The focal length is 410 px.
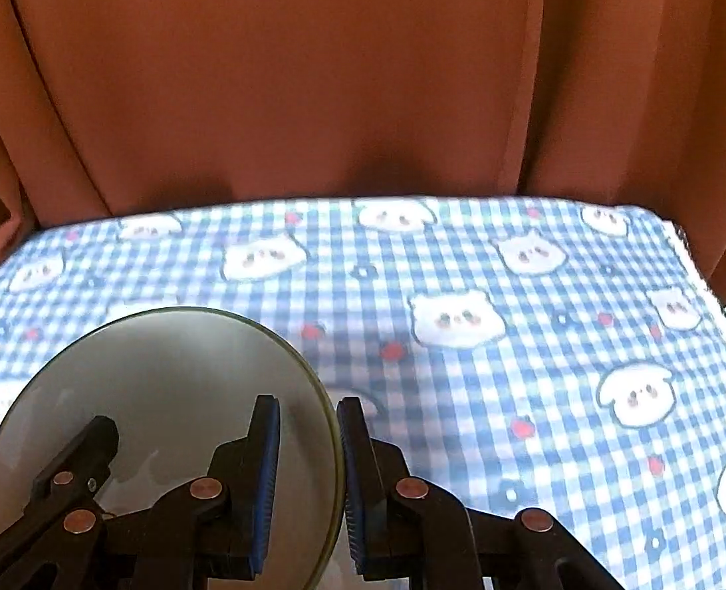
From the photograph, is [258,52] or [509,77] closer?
[258,52]

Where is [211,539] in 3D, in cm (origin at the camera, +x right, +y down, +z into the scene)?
(-2.6, 4.5, 6.2)

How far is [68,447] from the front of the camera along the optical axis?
106 mm

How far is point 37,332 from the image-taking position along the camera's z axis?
0.366 meters

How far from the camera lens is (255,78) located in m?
0.410

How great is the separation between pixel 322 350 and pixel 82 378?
26.3 centimetres

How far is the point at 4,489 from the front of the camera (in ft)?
0.289

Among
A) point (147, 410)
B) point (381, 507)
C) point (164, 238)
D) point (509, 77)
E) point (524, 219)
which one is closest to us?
point (381, 507)

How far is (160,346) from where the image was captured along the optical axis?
0.131m

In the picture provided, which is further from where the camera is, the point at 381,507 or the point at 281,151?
the point at 281,151

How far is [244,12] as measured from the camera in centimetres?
34.8

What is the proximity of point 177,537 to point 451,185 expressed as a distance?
21.59 inches

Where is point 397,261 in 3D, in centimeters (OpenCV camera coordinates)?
(4.1, -3.9, 47.1)

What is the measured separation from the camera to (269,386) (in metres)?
0.122

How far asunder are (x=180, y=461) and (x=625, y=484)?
1.176 feet

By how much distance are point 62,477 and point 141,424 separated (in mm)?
45

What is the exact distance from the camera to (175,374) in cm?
13.3

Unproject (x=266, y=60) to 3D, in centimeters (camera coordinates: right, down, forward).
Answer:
(-9.9, -26.4, 39.6)

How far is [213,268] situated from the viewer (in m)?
0.451

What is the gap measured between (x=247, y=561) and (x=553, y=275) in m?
0.487

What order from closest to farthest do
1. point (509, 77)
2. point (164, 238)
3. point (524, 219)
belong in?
point (509, 77)
point (164, 238)
point (524, 219)

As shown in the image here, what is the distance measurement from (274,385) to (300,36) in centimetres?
40.5
